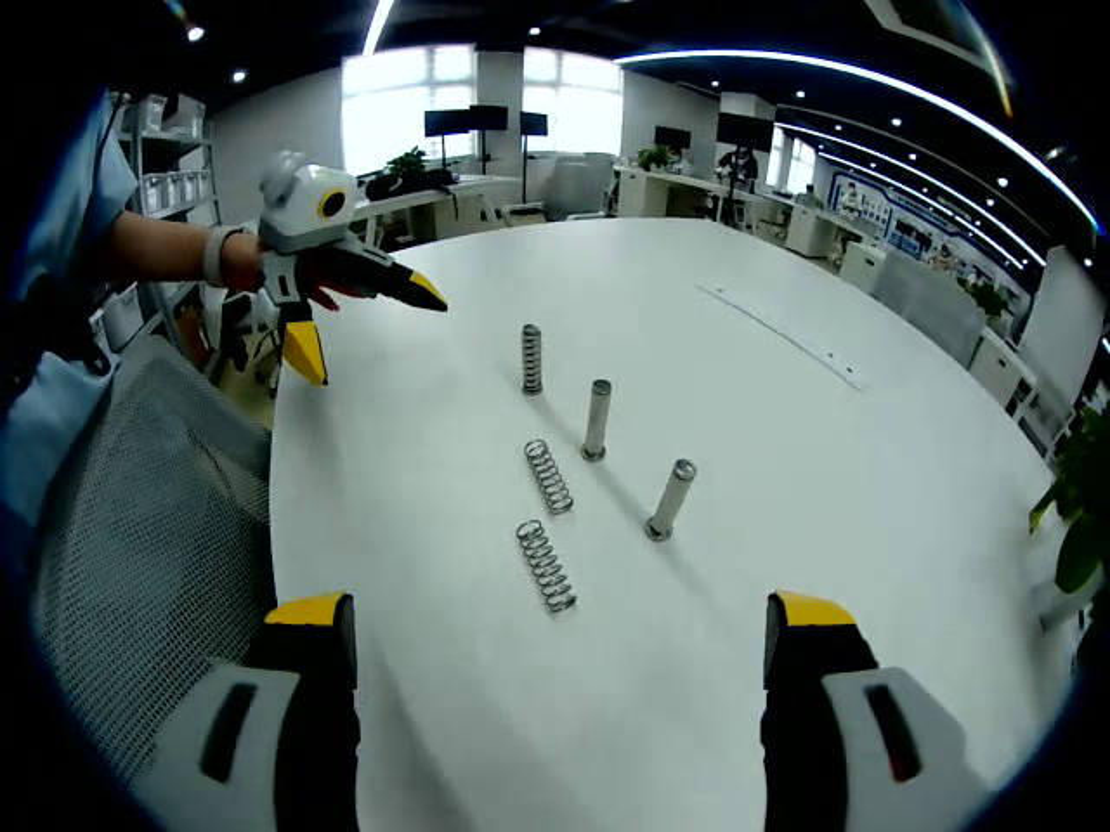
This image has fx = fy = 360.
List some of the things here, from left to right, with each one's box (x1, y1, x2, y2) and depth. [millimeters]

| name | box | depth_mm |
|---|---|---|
| green potted plant | [387, 147, 425, 179] | 2126 |
| metal spring | [515, 520, 576, 614] | 182 |
| black monitor | [520, 111, 548, 137] | 3378 |
| metal spring | [522, 324, 543, 395] | 266 |
| metal spring | [524, 439, 574, 515] | 233 |
| metal pin | [581, 380, 612, 463] | 245 |
| green potted plant | [638, 146, 675, 172] | 3252 |
| metal pin | [645, 459, 697, 541] | 200 |
| black monitor | [654, 127, 692, 151] | 3895 |

